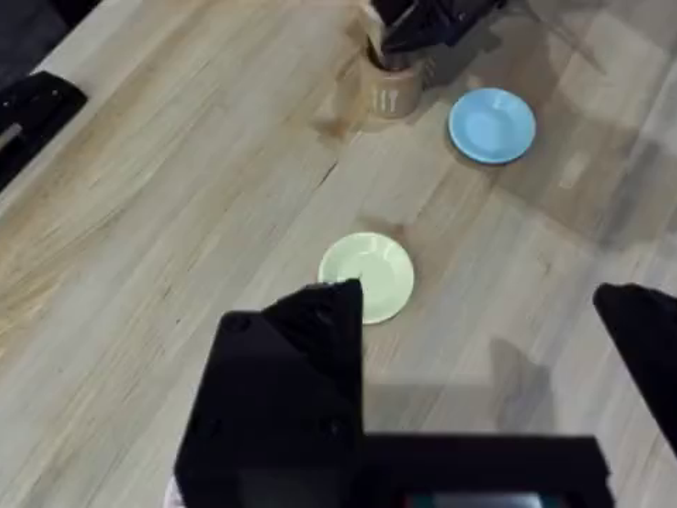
Of the container seen at 392,91 and the spot at pixel 590,409, which lies nearer to the camera? Reply in plain English.

Of the container seen at 392,91 and the spot at pixel 590,409, the lower depth value goes to the spot at pixel 590,409.

Could you tell me how far apart the container seen at 392,91 and the spot at pixel 549,299 really are (cm)? Reply in plain English.

The 3D distance between the container seen at 392,91 and the spot at pixel 549,299 comes to 22.4 cm.

Seen from the camera, which is farther off, the spot at pixel 260,342 or the spot at pixel 82,160? Reply in plain English.

When the spot at pixel 260,342 and the spot at pixel 82,160 are compared by camera distance, the farther is the spot at pixel 82,160.

what depth is the spot at pixel 549,299 at
(Unit: cm) Reply in plain English.

In camera coordinates, the spot at pixel 549,299 has a depth of 41.9 cm.

the depth at the spot at pixel 72,133 (cm)? Reply in plain English.

The z-distance from the camera to the spot at pixel 72,133 is 50.2 cm.

What distance is the spot at pixel 250,165 from the camera at (cm)? Reply in plain English.

The z-distance from the camera to the spot at pixel 250,165 is 47.9 cm.

Compute the depth of the spot at pixel 326,453 in camera coordinates. (Unit: cm) Reply in plain English.

Seen from the camera, the spot at pixel 326,453 lies at a depth of 9.9 cm.

How far apart, point to point, are the spot at pixel 250,165 and the spot at pixel 590,409 (cm)? Reply in plain English.

The 3D distance between the spot at pixel 250,165 and the spot at pixel 590,409 comes to 35.4 cm.

